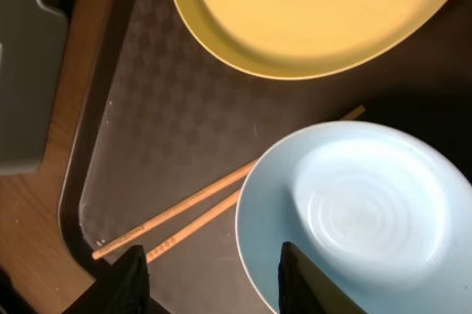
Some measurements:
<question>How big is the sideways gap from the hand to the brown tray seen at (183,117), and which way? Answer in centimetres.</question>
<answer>left 1.9</answer>
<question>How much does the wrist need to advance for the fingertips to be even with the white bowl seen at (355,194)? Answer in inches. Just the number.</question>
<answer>4.4</answer>
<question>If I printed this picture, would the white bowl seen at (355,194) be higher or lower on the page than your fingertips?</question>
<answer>higher</answer>
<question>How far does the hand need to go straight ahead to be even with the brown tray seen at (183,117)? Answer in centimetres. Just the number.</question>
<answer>18.7</answer>
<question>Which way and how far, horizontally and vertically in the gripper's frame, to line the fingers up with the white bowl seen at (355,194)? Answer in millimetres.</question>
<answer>right 89, then down 45</answer>
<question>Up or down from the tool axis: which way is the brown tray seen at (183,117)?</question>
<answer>down</answer>
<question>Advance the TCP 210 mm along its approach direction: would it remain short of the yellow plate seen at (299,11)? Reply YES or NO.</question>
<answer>NO</answer>
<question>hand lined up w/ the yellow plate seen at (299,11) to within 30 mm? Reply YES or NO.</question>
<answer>NO</answer>
